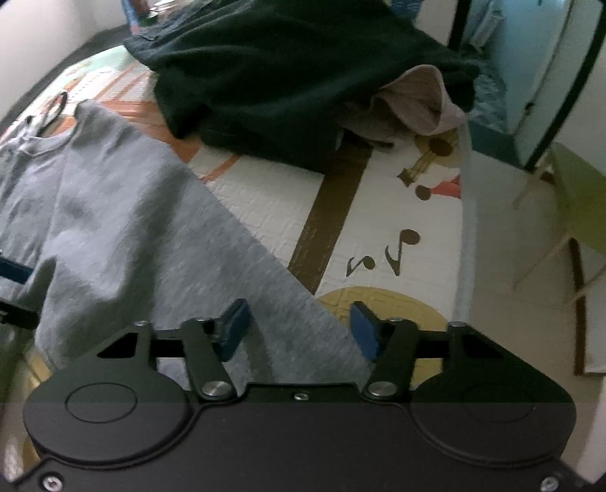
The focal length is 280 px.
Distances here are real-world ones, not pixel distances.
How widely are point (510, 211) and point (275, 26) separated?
4.623ft

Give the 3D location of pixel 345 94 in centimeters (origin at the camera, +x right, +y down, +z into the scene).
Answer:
(3.6, -10.8, 19.4)

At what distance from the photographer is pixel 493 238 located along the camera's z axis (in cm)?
104.9

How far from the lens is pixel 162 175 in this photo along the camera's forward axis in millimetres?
211

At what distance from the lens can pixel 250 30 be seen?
0.207 meters

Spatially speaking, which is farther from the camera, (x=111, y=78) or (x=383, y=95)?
(x=111, y=78)

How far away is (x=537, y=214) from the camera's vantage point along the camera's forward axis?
3.590 feet

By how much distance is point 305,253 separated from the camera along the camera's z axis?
187mm

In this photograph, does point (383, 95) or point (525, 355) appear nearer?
point (383, 95)

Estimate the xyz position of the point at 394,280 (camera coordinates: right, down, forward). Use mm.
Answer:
(62, 28, 175)

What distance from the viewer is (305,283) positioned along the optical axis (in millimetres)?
175

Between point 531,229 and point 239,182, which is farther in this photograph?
point 531,229

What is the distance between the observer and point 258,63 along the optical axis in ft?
0.673

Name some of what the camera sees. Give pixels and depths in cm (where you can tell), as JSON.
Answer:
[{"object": "green chair", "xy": [583, 196]}, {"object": "sleeve", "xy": [197, 265], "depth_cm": 17.4}, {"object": "pink garment", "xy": [417, 98], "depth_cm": 22.8}]

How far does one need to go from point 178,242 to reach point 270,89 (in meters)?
0.141

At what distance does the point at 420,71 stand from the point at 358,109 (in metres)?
0.072

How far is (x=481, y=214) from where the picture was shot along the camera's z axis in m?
1.116

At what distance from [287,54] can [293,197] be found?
12.5 centimetres
